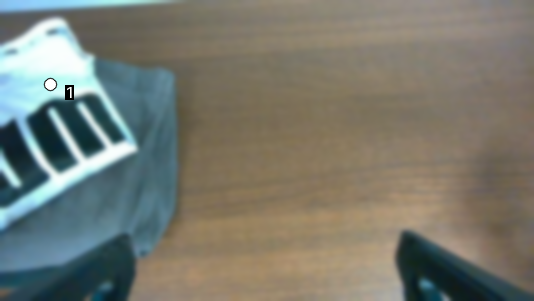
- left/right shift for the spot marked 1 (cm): left by 24.9
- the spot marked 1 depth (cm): 30.7
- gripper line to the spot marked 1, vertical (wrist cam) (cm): up by 0.6
